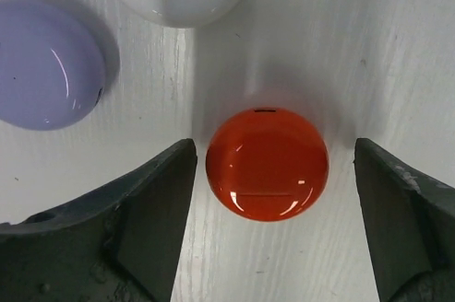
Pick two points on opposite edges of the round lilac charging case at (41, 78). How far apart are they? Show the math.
Physical size ≈ 4.7 cm
Edge pixels: (41, 2), (41, 129)
Apparent size = 129 − 2 = 127 px
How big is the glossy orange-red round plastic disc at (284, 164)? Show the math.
Physical size ≈ 4.7 cm
Edge pixels: (206, 164), (328, 164)
Apparent size = 328 − 206 = 122 px
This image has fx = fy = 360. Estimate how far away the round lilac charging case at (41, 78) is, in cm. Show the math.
Depth = focal length × physical size ÷ apparent size = 360 × 4.7 ÷ 127 = 13.3 cm
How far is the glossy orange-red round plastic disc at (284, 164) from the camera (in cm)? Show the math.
Depth = focal length × physical size ÷ apparent size = 360 × 4.7 ÷ 122 = 13.9 cm
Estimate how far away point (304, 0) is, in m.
0.129
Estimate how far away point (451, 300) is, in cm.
7.2
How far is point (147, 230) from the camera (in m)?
0.099
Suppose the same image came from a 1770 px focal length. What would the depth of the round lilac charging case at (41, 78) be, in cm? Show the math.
Depth = focal length × physical size ÷ apparent size = 1770 × 4.7 ÷ 127 = 65.5 cm
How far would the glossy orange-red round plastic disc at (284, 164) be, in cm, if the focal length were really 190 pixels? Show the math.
Depth = focal length × physical size ÷ apparent size = 190 × 4.7 ÷ 122 = 7.3 cm
